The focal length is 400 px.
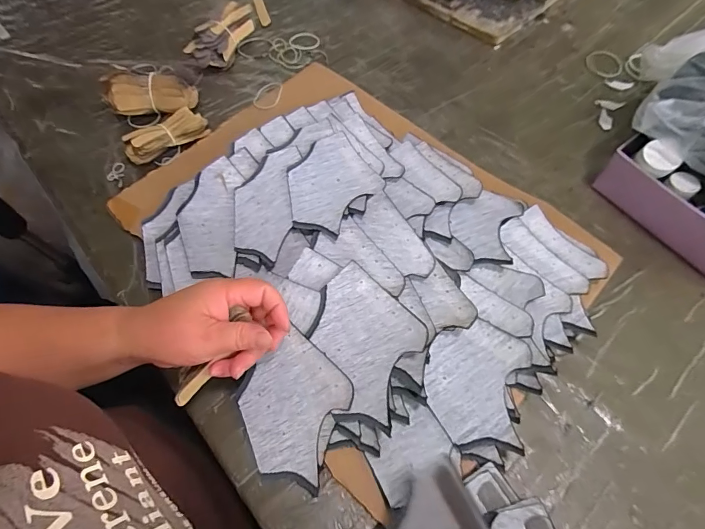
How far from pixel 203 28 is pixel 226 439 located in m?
0.556

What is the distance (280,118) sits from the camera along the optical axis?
19.14 inches

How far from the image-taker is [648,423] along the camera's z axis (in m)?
0.374

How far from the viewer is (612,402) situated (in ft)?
1.256

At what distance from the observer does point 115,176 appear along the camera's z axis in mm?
490

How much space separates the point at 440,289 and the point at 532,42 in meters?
0.486

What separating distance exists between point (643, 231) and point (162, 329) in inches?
20.11

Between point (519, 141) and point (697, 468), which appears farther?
point (519, 141)

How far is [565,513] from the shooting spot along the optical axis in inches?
13.31

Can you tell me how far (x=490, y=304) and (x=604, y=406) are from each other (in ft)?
0.432

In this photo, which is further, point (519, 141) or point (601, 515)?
point (519, 141)

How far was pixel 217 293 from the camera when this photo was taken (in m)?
0.312

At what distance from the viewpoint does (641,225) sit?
0.478 meters

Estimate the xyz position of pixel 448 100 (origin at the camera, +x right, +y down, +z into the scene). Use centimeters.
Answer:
(13.4, -23.3, 58.0)

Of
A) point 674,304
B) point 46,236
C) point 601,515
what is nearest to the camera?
point 601,515

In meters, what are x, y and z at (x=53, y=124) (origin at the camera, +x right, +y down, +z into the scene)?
(-0.414, -0.193, 0.528)

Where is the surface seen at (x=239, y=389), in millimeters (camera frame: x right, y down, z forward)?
(-107, 118, 371)

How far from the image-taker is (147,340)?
0.297m

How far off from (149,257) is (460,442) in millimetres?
362

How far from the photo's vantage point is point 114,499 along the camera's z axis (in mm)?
228

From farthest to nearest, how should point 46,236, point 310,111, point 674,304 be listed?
point 46,236
point 310,111
point 674,304

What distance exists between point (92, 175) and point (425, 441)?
0.496 meters
